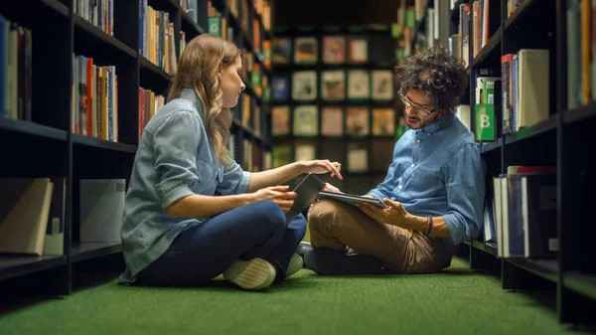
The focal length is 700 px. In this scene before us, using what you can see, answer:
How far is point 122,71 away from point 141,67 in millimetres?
231

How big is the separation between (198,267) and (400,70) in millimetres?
1294

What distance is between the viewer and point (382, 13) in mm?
7953

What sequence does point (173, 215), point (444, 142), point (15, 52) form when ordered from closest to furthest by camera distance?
point (15, 52)
point (173, 215)
point (444, 142)

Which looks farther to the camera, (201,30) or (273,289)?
(201,30)

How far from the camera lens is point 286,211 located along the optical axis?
2.16 m

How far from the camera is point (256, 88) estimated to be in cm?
674

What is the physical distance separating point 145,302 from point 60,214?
38cm

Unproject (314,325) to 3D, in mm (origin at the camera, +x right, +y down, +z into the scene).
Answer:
(36, 347, 1530)

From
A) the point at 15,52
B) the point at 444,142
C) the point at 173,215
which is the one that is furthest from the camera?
the point at 444,142

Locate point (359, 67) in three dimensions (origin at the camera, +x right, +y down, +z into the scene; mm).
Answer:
(687, -1129, 7832)

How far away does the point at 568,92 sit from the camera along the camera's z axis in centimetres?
156

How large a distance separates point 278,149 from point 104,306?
19.8 ft

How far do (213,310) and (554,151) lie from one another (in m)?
1.18

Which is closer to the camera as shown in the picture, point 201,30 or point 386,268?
point 386,268

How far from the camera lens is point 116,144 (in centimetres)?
249

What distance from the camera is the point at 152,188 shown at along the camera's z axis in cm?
214

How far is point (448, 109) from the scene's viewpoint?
2.66 metres

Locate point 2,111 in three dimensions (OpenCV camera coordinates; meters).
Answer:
(-0.70, -0.13, 1.66)

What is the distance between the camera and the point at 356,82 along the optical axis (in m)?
7.80

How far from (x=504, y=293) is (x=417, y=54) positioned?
42.0 inches

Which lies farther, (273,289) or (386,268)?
(386,268)

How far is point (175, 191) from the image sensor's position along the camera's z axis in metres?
2.01
